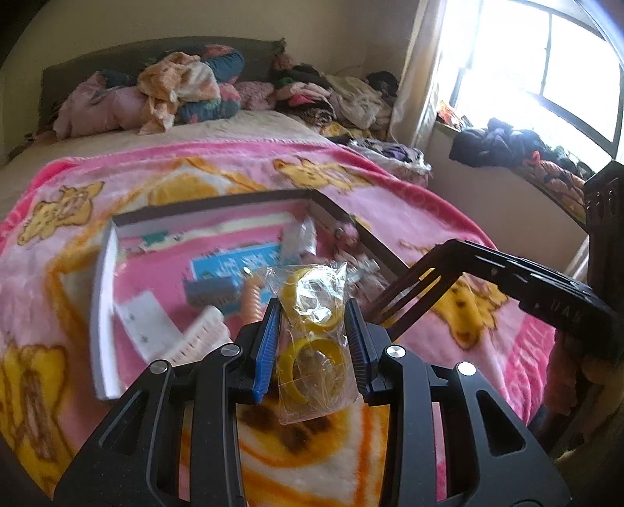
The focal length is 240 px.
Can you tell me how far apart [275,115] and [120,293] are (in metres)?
1.354

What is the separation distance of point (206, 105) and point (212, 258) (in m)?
0.994

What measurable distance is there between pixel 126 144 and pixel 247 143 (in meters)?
0.472

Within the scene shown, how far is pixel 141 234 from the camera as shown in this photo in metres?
0.254

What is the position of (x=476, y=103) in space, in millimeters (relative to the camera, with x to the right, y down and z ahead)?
(1553, -1364, 1548)

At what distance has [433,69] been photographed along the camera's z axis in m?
1.211

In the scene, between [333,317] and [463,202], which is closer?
[333,317]

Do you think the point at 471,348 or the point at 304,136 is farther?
the point at 304,136

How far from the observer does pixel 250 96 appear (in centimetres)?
131.4

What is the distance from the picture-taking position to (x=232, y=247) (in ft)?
0.904

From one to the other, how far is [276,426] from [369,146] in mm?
1621

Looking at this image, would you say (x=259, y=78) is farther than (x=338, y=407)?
Yes

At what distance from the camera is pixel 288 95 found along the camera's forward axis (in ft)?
4.565

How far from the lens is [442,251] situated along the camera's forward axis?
0.149 meters

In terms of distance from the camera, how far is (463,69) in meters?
1.550

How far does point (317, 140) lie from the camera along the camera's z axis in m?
0.849

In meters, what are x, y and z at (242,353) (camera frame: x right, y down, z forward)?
(-0.024, 0.037, 0.077)
